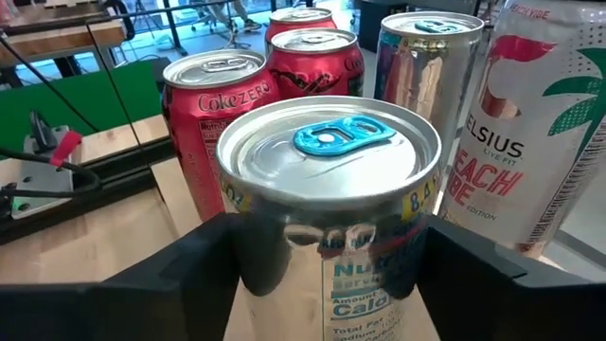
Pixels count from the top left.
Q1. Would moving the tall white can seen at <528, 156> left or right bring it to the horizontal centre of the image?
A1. Left

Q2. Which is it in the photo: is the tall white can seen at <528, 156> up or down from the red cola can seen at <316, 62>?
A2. Down

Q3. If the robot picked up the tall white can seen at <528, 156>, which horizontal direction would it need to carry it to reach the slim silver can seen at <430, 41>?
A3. Left

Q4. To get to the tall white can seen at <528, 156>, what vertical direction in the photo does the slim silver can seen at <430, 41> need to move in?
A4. Down

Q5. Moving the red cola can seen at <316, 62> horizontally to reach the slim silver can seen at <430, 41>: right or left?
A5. Right

